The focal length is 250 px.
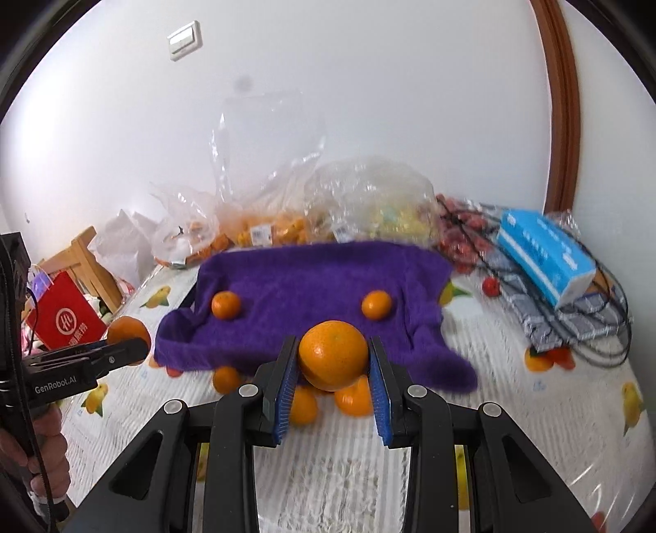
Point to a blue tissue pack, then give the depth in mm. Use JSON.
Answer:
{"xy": [545, 254], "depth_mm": 237}

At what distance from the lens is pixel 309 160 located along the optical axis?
315 mm

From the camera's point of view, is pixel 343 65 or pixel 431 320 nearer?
pixel 431 320

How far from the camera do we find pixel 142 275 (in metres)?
0.552

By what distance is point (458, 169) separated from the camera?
17.19 inches

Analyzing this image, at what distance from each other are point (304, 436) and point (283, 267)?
0.262 m

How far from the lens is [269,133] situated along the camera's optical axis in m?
0.309

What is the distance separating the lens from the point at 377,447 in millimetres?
181

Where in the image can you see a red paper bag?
(66, 323)

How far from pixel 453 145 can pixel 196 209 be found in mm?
489

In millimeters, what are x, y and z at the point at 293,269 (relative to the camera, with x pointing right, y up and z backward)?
(-61, 15, -396)

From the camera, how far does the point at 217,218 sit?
0.387m

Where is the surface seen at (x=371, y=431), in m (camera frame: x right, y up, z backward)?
(0.034, -0.136, -0.195)

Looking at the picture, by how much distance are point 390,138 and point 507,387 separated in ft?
1.477

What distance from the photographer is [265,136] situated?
30.8cm

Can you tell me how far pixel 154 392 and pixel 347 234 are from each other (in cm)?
37.3

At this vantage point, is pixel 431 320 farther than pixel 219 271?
No

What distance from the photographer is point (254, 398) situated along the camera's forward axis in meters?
0.070

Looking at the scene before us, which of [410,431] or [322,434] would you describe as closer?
[410,431]
